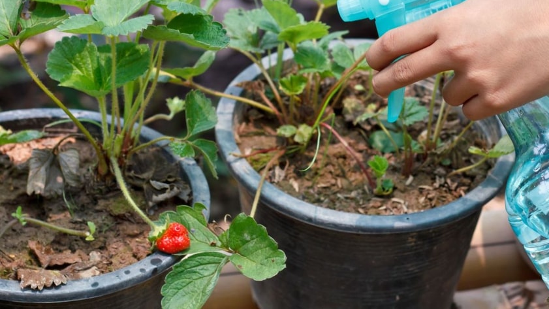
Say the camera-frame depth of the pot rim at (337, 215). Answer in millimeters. About 825 millimeters
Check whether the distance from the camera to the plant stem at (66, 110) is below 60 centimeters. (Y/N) N
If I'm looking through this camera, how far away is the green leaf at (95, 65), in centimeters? About 81.0 centimeters
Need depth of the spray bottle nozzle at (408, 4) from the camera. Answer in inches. About 30.3 inches
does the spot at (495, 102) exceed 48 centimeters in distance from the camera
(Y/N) Y
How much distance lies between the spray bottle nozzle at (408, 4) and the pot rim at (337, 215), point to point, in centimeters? About 16.7 centimeters
